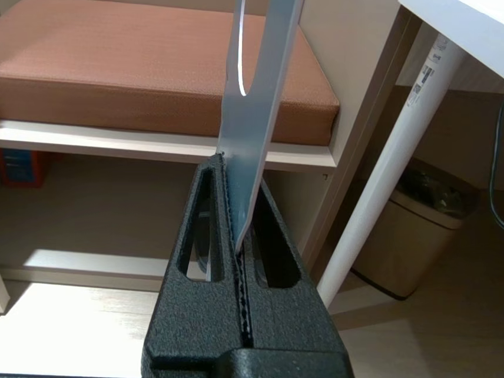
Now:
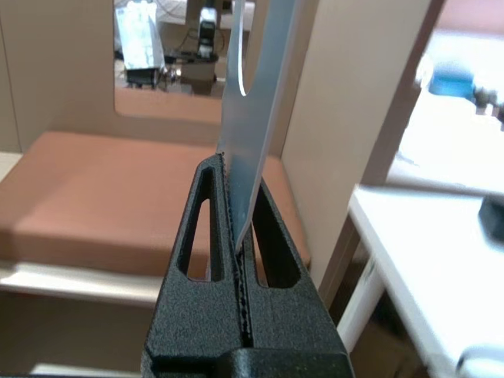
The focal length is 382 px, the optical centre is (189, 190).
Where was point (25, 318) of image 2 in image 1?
[20, 208]
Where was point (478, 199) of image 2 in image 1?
out of view
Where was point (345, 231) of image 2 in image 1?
[390, 42]
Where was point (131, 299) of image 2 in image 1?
[133, 153]
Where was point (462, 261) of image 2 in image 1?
out of view
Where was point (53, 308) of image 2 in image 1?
[50, 199]
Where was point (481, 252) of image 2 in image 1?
out of view
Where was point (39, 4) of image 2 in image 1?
out of view
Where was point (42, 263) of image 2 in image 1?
[30, 119]
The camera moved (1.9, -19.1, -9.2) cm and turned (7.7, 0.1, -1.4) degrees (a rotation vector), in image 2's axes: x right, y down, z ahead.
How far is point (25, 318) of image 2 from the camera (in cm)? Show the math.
Match in image 1: (20, 208)
Lens distortion: small
With the camera's turn undone = (20, 208) rotated by (-7.7, -0.1, 1.4) degrees = (16, 256)
Disparity in y = 256 - 318 = -62 px
Pixels from centre = 256 - 190 = 66 px
Depth = (focal length * move down - pixels from centre * move ahead) / disparity = (382 * (-19.1) - 66 * (-9.2)) / (-62) = (-7296.2 - (-607.2)) / (-62) = -6689 / (-62) = 107.9 cm
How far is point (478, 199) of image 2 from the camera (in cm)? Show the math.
Match in image 1: out of view, so can't triangulate
Estimated depth: about 56.3 cm
